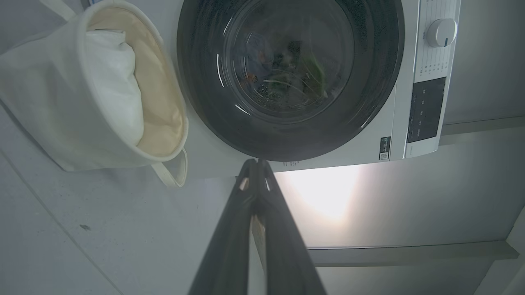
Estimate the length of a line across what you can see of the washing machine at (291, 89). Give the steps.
True span ≈ 62.2 cm
Endpoints: (182, 89), (448, 89)
Apparent span = 448 - 182 = 266 px
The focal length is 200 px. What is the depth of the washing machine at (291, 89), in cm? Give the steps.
Distance = focal length × true span / apparent span = 200 × 62.2 / 266 = 46.8 cm
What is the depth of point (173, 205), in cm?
75.6
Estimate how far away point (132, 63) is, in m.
0.478
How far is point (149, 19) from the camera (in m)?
0.431
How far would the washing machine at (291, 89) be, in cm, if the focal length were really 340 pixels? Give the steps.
Distance = focal length × true span / apparent span = 340 × 62.2 / 266 = 79.5 cm
